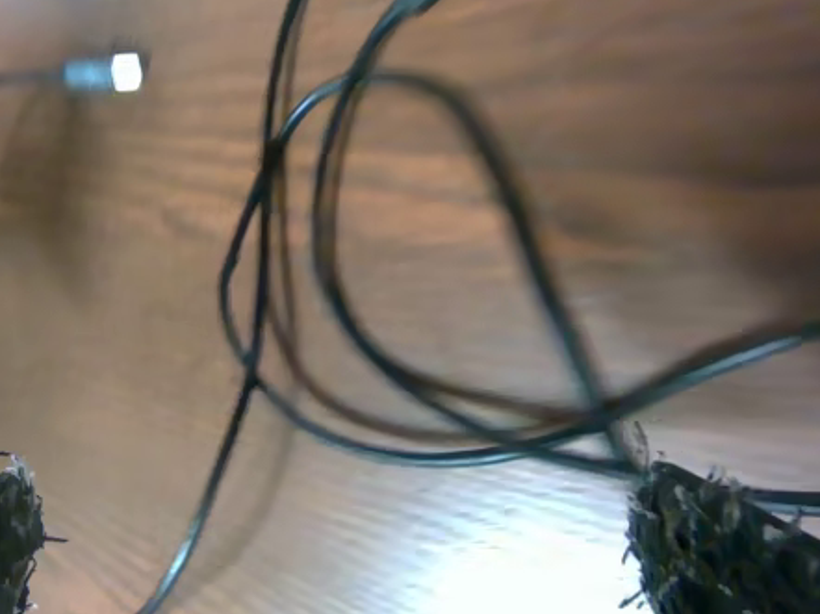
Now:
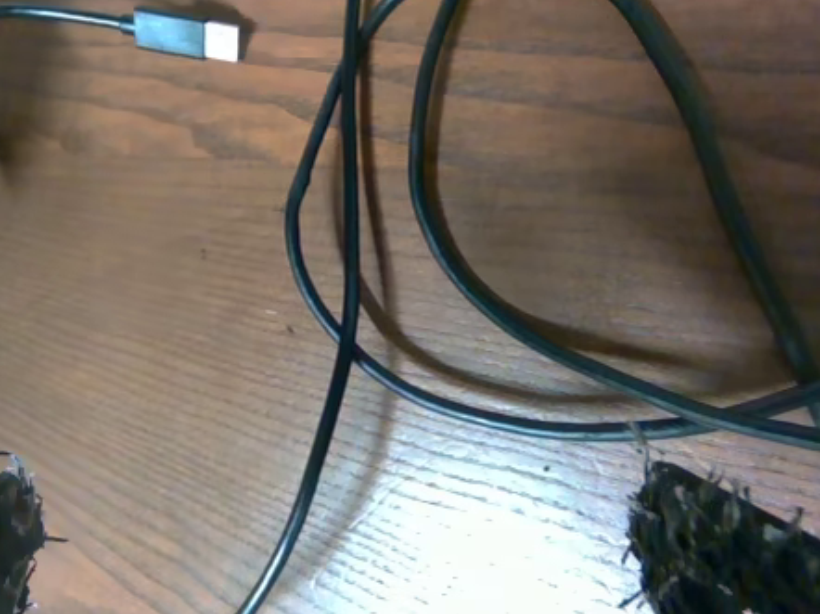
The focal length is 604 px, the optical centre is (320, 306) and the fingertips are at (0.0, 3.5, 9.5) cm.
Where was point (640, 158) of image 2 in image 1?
[479, 236]
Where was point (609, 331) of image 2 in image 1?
[459, 377]
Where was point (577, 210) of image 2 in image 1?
[436, 278]
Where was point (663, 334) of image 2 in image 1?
[496, 380]
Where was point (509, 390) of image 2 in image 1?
[387, 426]
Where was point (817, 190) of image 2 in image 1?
[600, 261]
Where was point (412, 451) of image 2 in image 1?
[317, 478]
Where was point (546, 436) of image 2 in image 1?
[413, 464]
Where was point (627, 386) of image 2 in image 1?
[460, 423]
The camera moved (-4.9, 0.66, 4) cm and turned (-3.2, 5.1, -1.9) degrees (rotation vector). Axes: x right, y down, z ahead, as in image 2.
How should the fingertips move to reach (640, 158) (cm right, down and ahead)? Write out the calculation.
Same point in image 1: (479, 236)
Lens distortion: small
With the camera's turn undone = (479, 236) rotated by (3.2, -5.1, 1.9) degrees = (426, 208)
Parallax in x = 426 - 640 = -214 px
Pixels from centre = 426 - 320 = 106 px
Depth = (focal length * move right - pixels from centre * move ahead) / parallax = (604 * (-4.9) - 106 * 4) / (-214) = (-2959.6 - 424) / (-214) = -3383.6 / (-214) = 15.8 cm
Right of the camera = (x - centre x) * depth / focal length = (640 - 320) * 15.8 / 604 = 8.4 cm
Down from the camera = (y - centre y) * depth / focal length = (158 - 306) * 15.8 / 604 = -3.9 cm
From the fingertips = (right, down, depth) - fingertips = (8.4, -3.9, 15.8) - (0.0, 3.5, 9.5) = (8.4, -7.4, 6.3) cm
Between the fingers? no
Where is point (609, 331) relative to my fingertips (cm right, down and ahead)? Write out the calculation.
Same point in image 1: (459, 377)
Lens distortion: small
With the camera's turn undone = (459, 377) rotated by (3.2, -5.1, 1.9) degrees = (401, 346)
Parallax in x = 401 - 609 = -208 px
Pixels from centre = 401 - 320 = 81 px
Depth = (focal length * move right - pixels from centre * move ahead) / parallax = (604 * (-4.9) - 81 * 4) / (-208) = (-2959.6 - 324) / (-208) = -3283.6 / (-208) = 15.8 cm
Right of the camera = (x - centre x) * depth / focal length = (609 - 320) * 15.8 / 604 = 7.6 cm
Down from the camera = (y - centre y) * depth / focal length = (331 - 306) * 15.8 / 604 = 0.7 cm
From the fingertips = (right, down, depth) - fingertips = (7.6, 0.7, 15.8) - (0.0, 3.5, 9.5) = (7.6, -2.8, 6.3) cm
Between the fingers? no
